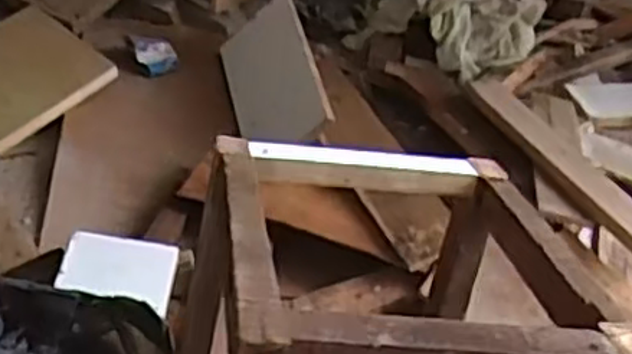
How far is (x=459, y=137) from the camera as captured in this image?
115.7 cm

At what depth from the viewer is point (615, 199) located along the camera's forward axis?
1.022 metres

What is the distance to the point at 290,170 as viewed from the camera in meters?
0.613

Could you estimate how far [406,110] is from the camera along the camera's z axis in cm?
123.7

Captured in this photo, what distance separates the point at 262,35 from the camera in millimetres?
1254

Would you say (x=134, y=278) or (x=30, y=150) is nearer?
(x=134, y=278)

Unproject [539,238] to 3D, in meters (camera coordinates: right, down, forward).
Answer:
(0.137, 0.038, 0.548)

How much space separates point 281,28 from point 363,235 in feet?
1.256

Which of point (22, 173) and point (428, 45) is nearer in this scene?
point (22, 173)

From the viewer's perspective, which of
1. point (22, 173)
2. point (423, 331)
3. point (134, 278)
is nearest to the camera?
point (423, 331)

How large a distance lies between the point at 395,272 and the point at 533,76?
466mm

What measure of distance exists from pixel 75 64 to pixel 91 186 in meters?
0.218

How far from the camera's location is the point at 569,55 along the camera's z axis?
132.8cm

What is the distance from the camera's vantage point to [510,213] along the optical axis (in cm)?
59.4

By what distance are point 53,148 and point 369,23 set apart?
53.6 cm

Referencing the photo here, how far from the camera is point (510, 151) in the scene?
110.2 centimetres

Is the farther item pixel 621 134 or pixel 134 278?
pixel 621 134

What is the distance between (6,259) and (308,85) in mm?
439

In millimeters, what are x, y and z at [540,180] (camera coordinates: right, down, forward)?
(268, 4, 1063)

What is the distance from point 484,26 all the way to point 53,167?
642 mm

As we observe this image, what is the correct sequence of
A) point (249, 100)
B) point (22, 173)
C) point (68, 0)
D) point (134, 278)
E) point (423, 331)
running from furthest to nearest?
point (68, 0) > point (249, 100) > point (22, 173) > point (134, 278) > point (423, 331)

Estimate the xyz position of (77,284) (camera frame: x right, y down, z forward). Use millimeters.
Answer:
(-252, 113, 901)

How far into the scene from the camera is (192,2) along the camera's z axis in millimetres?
1394
